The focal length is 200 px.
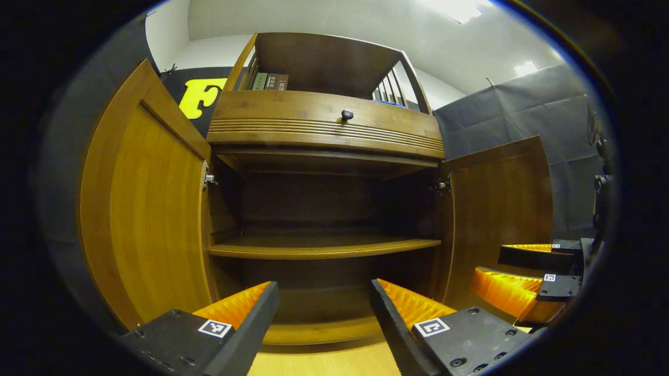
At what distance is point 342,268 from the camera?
0.671 meters

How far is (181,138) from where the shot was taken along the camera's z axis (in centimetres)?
19.0

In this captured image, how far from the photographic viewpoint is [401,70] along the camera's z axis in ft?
4.192

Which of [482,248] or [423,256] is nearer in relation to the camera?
[482,248]

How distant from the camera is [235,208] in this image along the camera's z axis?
521 mm

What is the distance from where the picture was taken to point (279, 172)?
643 mm

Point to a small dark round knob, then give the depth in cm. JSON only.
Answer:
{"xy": [347, 115], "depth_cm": 37.2}

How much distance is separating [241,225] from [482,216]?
0.689 meters

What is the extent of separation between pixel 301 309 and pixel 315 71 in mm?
1061

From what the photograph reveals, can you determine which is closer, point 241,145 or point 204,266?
point 204,266

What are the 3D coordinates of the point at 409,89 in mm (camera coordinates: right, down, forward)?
(599, -878, 1255)

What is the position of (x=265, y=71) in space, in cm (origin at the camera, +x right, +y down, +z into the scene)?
(-28.9, -58.7, 65.9)

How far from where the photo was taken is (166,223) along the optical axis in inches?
6.32

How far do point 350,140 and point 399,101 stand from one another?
18.65 inches

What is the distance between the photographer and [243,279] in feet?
1.682

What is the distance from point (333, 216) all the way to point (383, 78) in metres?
0.743

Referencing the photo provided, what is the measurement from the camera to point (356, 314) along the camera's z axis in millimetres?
486

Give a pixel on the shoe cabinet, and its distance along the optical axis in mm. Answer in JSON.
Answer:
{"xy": [324, 147], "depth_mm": 374}
